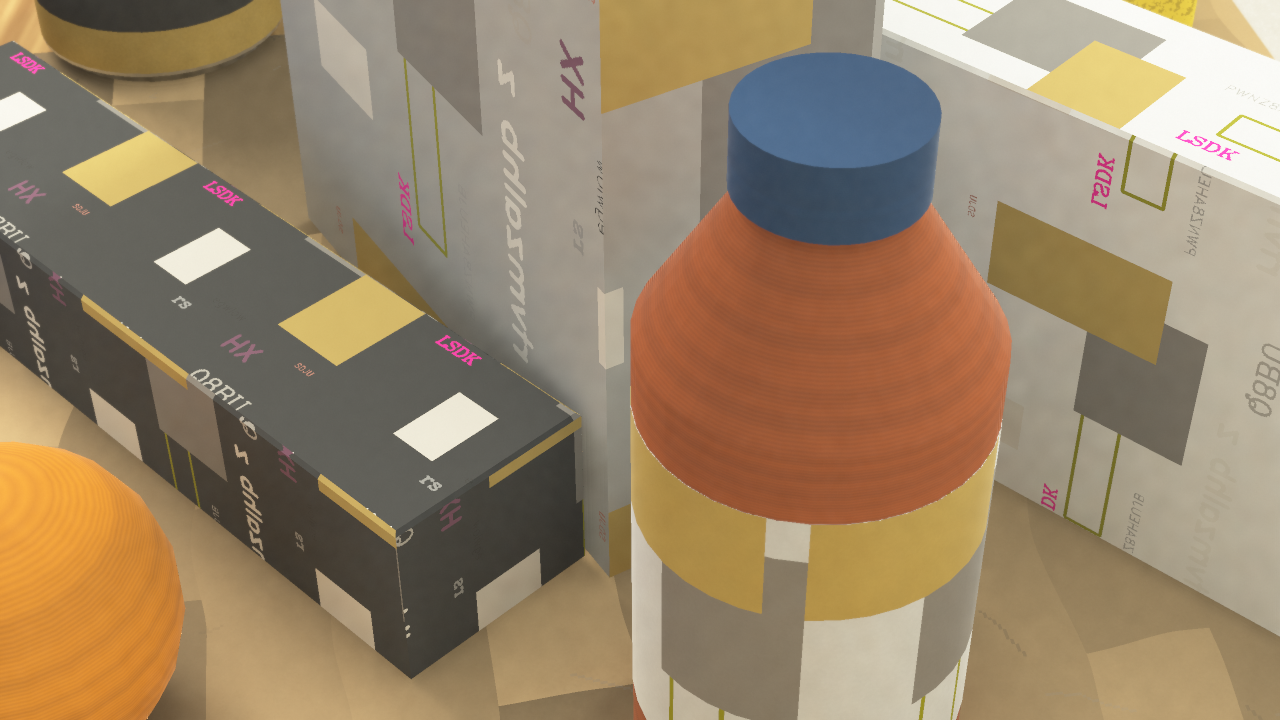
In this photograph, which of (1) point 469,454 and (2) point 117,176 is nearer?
(1) point 469,454

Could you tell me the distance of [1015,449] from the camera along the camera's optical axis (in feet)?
1.367

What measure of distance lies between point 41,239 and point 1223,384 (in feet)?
0.776

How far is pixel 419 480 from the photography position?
37.1 centimetres

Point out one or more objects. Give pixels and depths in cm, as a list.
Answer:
- box (276, 379): 39.3 cm

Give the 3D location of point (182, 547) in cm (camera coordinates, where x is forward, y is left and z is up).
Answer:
(41.2, 9.1, -3.7)

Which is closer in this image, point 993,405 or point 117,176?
point 993,405

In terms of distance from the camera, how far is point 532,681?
0.385 metres

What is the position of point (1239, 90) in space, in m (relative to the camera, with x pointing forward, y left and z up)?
(0.370, -0.107, 0.048)

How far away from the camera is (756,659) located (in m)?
0.325

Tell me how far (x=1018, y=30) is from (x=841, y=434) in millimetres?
123

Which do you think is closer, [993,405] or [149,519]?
[993,405]

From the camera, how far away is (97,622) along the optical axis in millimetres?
339

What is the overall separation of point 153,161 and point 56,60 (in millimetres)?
122

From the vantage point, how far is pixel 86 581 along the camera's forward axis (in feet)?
1.111

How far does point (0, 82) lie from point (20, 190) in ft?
0.149

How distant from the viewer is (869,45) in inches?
14.19

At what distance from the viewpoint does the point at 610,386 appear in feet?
1.226
